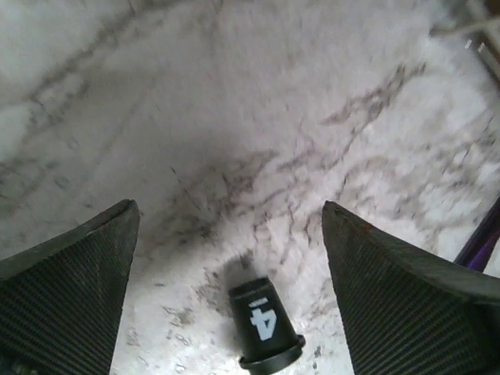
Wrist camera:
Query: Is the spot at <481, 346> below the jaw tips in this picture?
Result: yes
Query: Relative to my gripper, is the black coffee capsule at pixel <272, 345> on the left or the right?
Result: right
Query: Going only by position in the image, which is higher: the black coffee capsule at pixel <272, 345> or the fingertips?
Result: the fingertips
